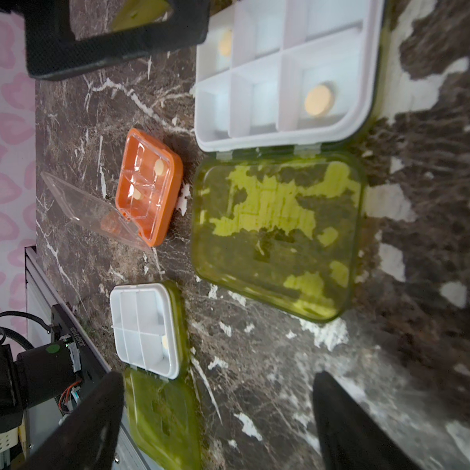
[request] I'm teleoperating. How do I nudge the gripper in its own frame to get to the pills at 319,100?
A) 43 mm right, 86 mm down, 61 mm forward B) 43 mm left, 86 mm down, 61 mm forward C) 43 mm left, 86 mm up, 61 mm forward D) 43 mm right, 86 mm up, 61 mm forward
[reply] D)
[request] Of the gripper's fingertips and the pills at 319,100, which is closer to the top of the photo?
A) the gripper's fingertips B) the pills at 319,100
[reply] B)
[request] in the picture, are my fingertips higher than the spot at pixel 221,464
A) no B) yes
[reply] B)
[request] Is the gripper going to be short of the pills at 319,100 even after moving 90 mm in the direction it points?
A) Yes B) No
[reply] B)
